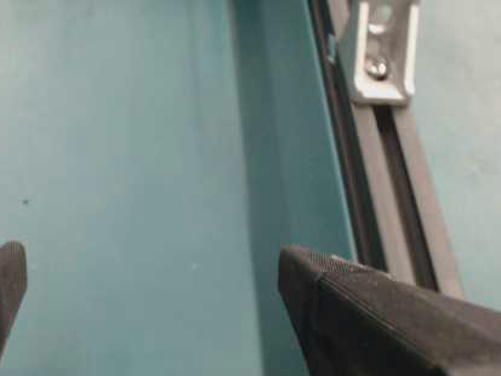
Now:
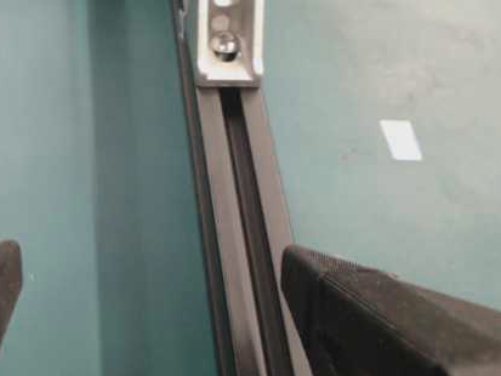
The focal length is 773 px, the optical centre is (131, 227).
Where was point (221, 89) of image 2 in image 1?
[375, 106]
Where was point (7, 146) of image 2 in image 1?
[166, 151]
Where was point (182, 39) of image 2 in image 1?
[332, 60]
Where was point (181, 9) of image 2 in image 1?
[331, 32]
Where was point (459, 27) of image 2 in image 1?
out of view
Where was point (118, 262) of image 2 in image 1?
[271, 259]
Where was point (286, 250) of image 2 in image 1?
on the gripper
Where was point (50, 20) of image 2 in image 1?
[198, 41]
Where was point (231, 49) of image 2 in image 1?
[383, 70]
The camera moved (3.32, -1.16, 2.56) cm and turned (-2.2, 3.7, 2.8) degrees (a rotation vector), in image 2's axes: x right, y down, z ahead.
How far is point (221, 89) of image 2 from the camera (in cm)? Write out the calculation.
In image 1: (375, 106)
Lens distortion: small
Without the rotation = (375, 106) rotated by (2.2, -3.7, -2.8) degrees = (316, 67)
Disparity in x = 316 - 221 = 95 px
Pixels from centre = 316 - 131 = 185 px
Depth = (focal length · move right - pixels from centre · move ahead) / disparity = (773 · 3.32 - 185 · 2.56) / 95 = (2566.36 - 473.6) / 95 = 2092.76 / 95 = 22.0 cm
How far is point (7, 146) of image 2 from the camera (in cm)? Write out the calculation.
In image 1: (166, 151)
Lens distortion: small
Without the rotation = (166, 151) rotated by (2.2, -3.7, -2.8) degrees = (112, 121)
Disparity in x = 112 - 7 = 105 px
Pixels from centre = 112 - 131 = -19 px
Depth = (focal length · move right - pixels from centre · move ahead) / disparity = (773 · 3.32 - (-19) · 2.56) / 105 = (2566.36 - (-48.64)) / 105 = 2615 / 105 = 24.9 cm
